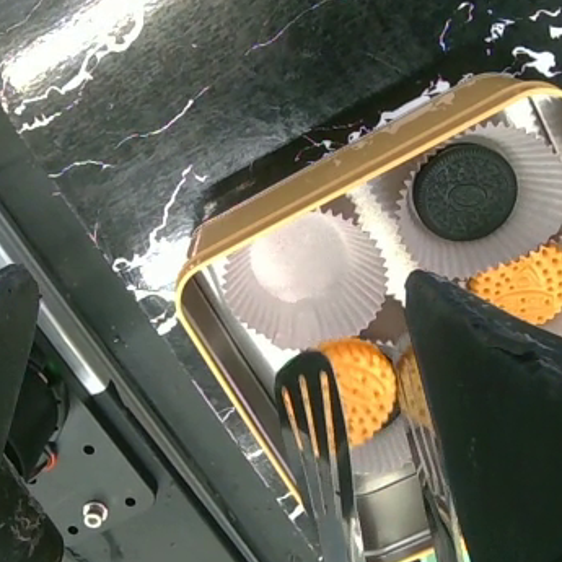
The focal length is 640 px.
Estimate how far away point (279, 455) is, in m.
0.302
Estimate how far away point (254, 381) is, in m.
0.333
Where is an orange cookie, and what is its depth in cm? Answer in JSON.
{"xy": [365, 377], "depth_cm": 23.8}
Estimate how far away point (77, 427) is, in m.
0.347
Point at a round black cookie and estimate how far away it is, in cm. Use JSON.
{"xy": [463, 191], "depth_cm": 28.8}
